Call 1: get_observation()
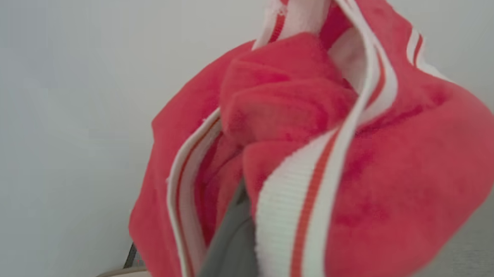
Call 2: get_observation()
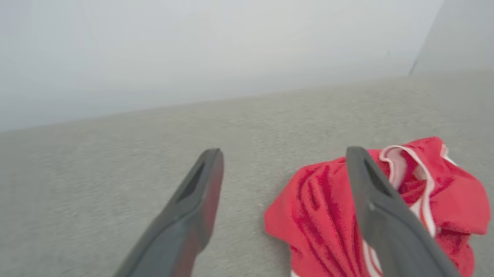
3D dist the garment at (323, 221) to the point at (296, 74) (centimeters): 44.6
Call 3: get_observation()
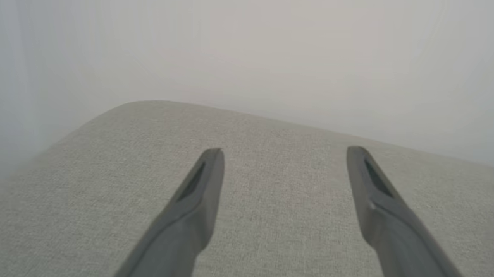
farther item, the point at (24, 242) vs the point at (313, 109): point at (313, 109)
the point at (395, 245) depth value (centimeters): 6.6
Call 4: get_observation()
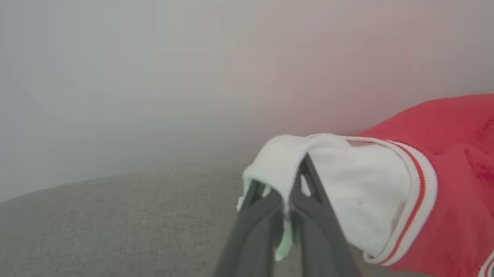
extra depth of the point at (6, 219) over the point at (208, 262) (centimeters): 6.7
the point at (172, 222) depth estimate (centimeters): 28.7
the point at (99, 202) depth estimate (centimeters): 31.5
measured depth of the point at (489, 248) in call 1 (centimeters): 36.5
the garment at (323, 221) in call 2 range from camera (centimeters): 25.9
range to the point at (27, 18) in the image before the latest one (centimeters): 63.8
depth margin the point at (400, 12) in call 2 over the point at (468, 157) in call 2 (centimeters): 24.6
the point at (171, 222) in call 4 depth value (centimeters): 28.6
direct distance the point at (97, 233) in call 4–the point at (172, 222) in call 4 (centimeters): 6.4
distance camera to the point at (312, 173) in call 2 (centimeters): 30.2
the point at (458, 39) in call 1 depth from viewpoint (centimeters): 42.1
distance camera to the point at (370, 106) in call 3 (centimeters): 61.4
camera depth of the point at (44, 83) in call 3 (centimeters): 70.5
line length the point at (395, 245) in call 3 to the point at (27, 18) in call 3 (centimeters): 78.3
